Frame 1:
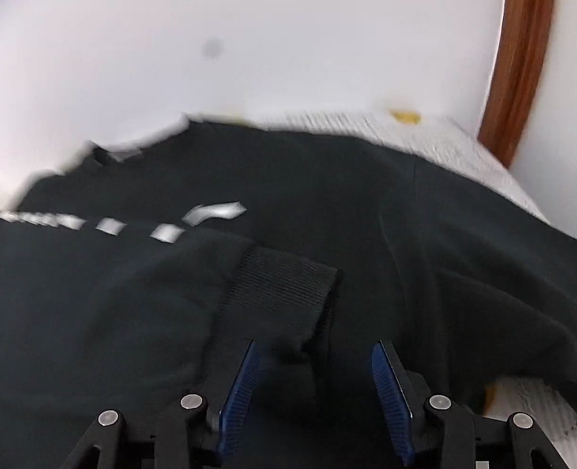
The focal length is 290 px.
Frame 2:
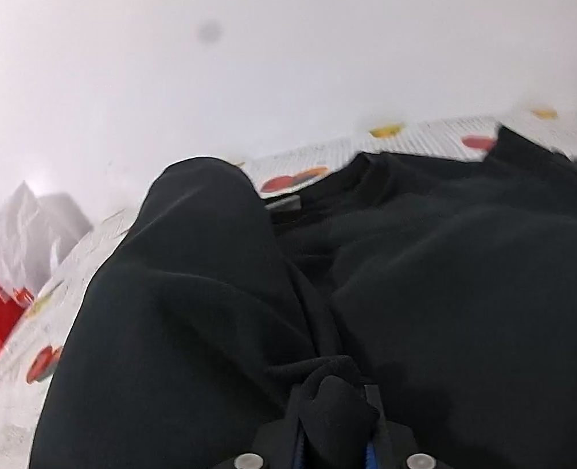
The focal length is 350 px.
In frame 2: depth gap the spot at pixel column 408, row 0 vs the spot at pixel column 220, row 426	29.1cm
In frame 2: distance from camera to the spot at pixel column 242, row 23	45.6cm
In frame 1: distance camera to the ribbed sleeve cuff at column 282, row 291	15.6cm
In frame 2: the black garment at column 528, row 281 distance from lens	14.4cm
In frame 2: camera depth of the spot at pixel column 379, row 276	17.9cm
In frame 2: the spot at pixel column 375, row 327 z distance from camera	15.8cm
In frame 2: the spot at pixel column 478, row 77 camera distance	43.3cm
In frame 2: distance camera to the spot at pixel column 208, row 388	12.3cm
